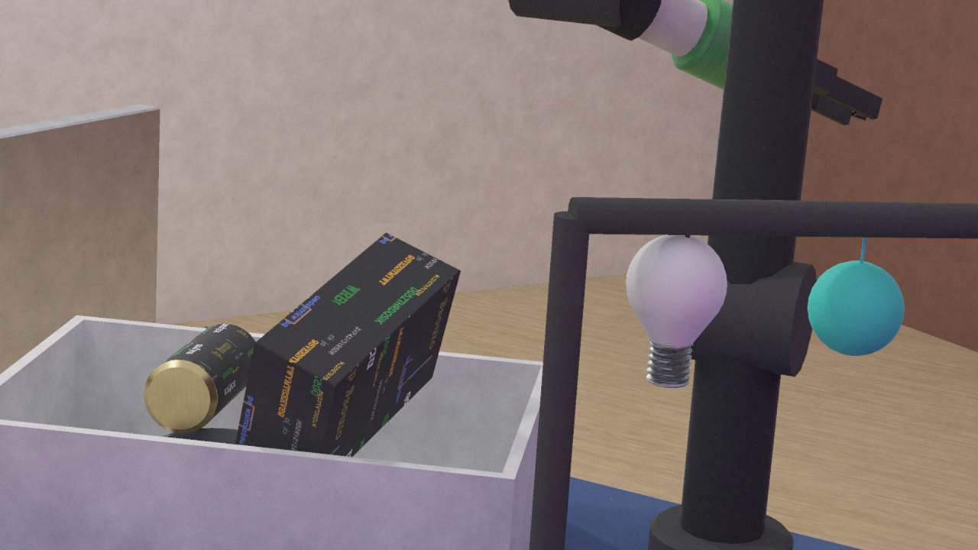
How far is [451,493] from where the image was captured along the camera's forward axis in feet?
4.05

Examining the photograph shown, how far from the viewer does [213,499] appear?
1.26m

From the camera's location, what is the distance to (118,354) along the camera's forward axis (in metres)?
1.51

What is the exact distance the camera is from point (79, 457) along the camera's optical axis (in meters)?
1.26

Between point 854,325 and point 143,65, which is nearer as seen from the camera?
point 854,325

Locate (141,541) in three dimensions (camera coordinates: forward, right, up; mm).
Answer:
(1270, -229, -176)

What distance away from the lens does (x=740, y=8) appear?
129.9 centimetres

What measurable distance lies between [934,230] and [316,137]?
4.00m

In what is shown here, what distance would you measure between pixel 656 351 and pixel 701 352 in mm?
224

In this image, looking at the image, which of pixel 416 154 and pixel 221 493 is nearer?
pixel 221 493

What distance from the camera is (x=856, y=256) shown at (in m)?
5.52

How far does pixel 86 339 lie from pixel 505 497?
0.44m

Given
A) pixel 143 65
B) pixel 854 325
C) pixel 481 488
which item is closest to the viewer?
pixel 854 325

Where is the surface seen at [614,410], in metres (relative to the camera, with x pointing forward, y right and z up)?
(4.495, 0.294, -0.317)

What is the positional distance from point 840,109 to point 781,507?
2352 mm

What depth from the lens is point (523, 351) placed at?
4909 millimetres

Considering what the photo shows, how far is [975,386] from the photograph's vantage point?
191.48 inches
